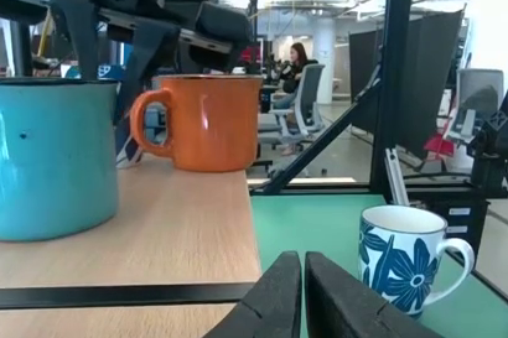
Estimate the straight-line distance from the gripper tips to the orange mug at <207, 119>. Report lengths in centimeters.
31.3
